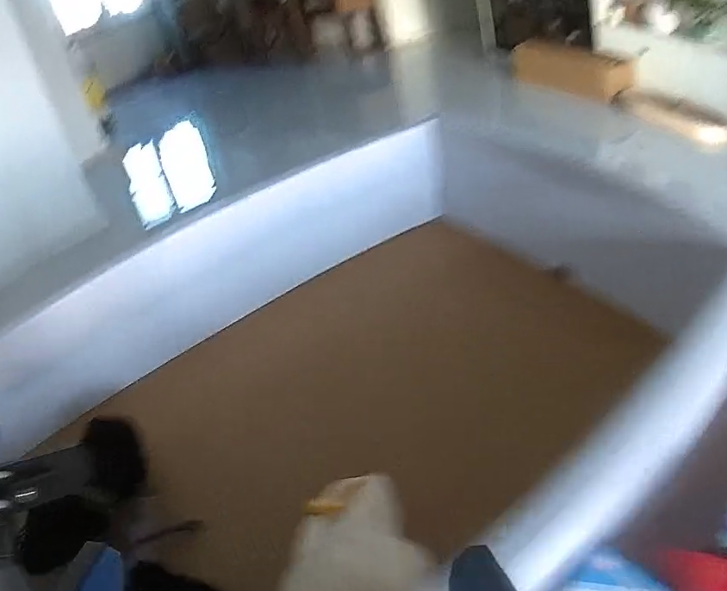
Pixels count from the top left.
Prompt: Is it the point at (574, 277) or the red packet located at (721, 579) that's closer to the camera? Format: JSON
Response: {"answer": "red packet located at (721, 579)"}

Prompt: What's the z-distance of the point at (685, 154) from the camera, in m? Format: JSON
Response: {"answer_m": 1.971}

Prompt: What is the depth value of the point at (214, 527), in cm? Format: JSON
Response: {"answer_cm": 26.8}

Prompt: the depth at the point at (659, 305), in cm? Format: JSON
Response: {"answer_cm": 33.7}

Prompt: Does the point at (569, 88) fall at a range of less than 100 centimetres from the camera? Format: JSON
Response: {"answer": false}

